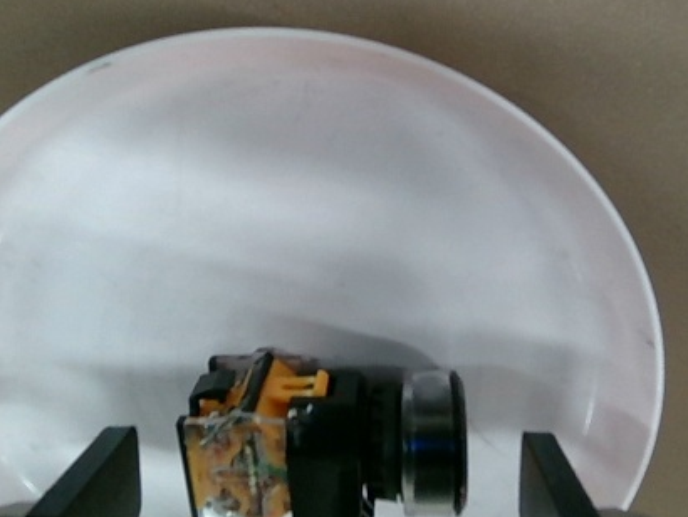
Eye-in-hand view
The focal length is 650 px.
**Question:** Need depth of the orange switch located at x=314, y=442 from the camera. Use mm.
**Answer:** 149

**Question:** Tell me how far into the scene the spot at pixel x=314, y=407 sits, measured from the camera. Use mm.
**Answer:** 151

**Question:** Less than 340 mm from the camera: is that where the spot at pixel x=507, y=170 is? True or false?
**Answer:** True

**Question:** Which one is more distant from the lens: the spot at pixel x=0, y=220 or the spot at pixel x=680, y=470?
**Answer:** spot at pixel x=680, y=470

**Question:** what is distance of the spot at pixel x=487, y=155 to the camera
Use mm.
**Answer:** 143

**Question:** depth of the spot at pixel x=286, y=281
Use mm.
**Answer:** 163

